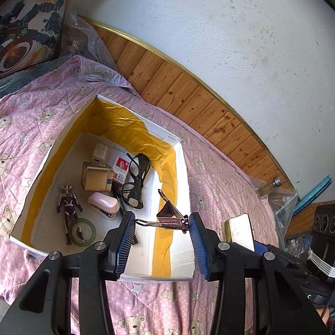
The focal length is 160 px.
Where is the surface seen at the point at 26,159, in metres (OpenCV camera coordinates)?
(-0.279, -0.019, 0.221)

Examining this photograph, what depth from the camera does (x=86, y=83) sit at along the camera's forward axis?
0.484m

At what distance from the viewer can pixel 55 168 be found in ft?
0.720

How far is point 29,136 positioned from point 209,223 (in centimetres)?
53.7

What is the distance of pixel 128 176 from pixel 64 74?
0.478 metres

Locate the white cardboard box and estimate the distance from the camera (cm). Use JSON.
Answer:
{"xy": [182, 165], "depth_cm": 32.6}

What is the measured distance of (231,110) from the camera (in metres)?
0.669

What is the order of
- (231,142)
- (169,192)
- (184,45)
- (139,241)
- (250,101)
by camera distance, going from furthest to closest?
(231,142)
(250,101)
(184,45)
(169,192)
(139,241)

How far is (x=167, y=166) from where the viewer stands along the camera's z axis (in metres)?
0.381

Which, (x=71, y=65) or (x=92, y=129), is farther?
(x=71, y=65)

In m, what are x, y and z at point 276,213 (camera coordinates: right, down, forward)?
(0.868, 0.347, 0.994)

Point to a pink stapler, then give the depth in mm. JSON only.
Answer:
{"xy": [104, 206], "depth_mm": 253}

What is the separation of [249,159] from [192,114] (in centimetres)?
42.1

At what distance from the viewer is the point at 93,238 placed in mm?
213

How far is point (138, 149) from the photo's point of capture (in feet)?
1.299

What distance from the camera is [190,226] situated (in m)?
0.116

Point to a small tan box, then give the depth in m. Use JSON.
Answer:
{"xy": [96, 176], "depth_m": 0.259}

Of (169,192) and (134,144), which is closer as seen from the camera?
(169,192)

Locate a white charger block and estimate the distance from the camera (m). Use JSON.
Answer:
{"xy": [100, 151], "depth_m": 0.335}

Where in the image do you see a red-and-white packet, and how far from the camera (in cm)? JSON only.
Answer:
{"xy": [121, 167], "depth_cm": 35.3}

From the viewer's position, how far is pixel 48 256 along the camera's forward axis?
0.057 meters

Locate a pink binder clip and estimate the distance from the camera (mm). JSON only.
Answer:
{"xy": [171, 219], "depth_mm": 123}

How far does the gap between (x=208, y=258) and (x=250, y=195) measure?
0.858 meters
